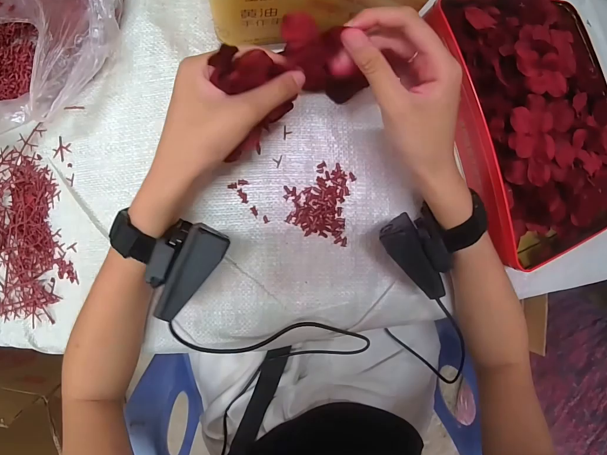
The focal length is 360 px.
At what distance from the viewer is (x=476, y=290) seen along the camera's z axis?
28.5 cm

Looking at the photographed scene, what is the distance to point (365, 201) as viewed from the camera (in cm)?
32.2

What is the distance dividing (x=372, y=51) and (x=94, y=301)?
0.871 feet

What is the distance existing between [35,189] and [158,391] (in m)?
0.283

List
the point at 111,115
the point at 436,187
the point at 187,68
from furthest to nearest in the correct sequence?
1. the point at 111,115
2. the point at 436,187
3. the point at 187,68

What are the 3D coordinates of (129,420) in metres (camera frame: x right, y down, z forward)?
(-0.192, 0.219, 0.333)

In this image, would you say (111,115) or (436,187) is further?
(111,115)

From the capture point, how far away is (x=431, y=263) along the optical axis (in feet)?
0.877

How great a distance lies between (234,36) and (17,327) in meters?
0.359

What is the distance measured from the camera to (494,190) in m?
0.288

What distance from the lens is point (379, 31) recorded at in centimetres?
20.6

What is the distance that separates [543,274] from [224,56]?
0.391m

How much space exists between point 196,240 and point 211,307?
0.105 metres

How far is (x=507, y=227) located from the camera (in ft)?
0.927

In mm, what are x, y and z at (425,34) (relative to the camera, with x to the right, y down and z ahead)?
(79, -119, 193)

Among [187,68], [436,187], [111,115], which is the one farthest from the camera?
[111,115]

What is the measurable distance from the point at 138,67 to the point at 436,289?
321 mm

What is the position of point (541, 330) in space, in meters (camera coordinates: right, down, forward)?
(0.518, 0.203, 0.631)

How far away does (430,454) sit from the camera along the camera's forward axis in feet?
3.395

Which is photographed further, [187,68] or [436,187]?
[436,187]

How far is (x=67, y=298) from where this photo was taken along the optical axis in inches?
11.47

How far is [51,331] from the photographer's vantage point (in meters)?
0.291
